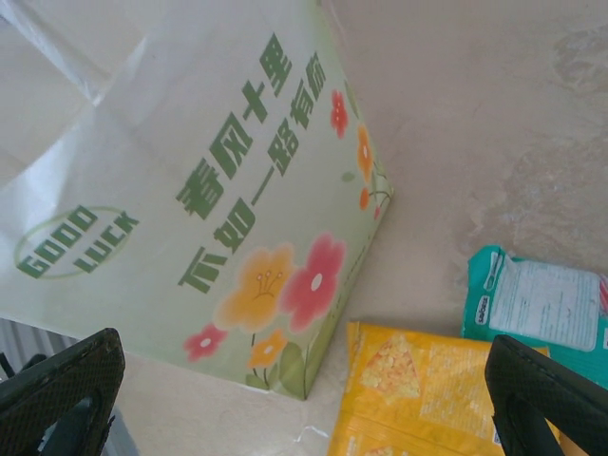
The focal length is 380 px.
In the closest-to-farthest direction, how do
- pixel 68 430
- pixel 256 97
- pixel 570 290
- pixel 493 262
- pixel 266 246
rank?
pixel 68 430, pixel 256 97, pixel 266 246, pixel 570 290, pixel 493 262

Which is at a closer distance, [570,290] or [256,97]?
[256,97]

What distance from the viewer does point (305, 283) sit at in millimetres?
249

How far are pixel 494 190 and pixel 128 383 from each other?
1.339 feet

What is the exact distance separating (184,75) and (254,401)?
0.281 metres

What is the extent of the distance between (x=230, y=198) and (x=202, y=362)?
0.283ft

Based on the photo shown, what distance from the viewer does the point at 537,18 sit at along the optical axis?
1.252ft

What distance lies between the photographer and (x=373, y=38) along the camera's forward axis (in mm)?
481

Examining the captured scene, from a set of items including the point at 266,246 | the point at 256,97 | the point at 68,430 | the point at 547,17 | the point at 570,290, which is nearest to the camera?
the point at 68,430

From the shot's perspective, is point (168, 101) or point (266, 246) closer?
point (168, 101)

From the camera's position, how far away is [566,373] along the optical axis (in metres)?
0.070

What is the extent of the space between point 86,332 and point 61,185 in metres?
0.058

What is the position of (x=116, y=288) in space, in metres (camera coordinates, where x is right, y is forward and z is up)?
(-0.069, 0.138, -0.023)

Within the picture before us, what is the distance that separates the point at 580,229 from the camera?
0.902 ft

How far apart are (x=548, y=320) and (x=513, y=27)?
0.320m

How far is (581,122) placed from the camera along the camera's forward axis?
31.2 centimetres

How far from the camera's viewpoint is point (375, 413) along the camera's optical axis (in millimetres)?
247

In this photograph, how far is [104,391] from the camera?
8.7cm

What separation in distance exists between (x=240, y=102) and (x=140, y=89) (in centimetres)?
4.6

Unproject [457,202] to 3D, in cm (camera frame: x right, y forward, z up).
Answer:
(13.6, 32.7, 2.0)

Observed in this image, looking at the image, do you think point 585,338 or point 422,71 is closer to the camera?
point 585,338

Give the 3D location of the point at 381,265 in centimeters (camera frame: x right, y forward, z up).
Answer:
(7.0, 33.1, -3.5)

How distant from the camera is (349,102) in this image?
23.3cm
